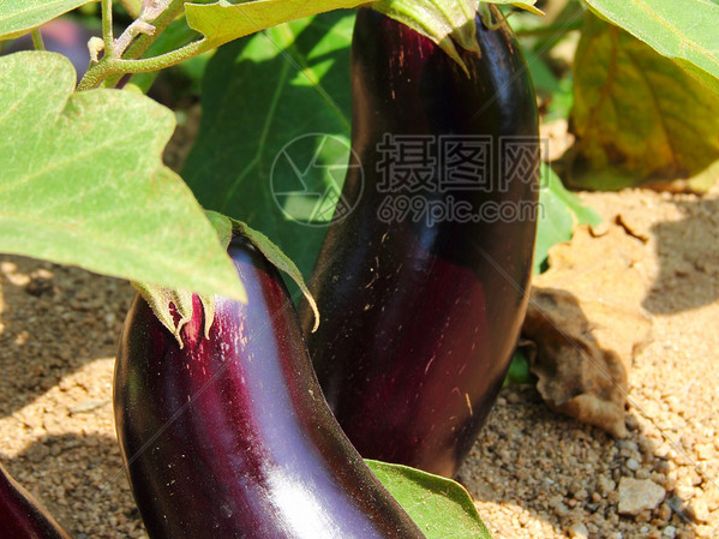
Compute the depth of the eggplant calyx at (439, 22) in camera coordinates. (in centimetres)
I'd estimate 66.6cm.
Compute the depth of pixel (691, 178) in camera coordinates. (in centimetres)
I'd estimate 88.8cm.
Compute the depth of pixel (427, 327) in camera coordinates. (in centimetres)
I'd estimate 67.1cm.
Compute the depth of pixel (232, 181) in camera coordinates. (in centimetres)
I'd estimate 76.5cm.
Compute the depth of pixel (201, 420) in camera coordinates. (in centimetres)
I'd estimate 58.6cm.
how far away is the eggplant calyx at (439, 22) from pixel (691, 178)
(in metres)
Just about 0.256m.
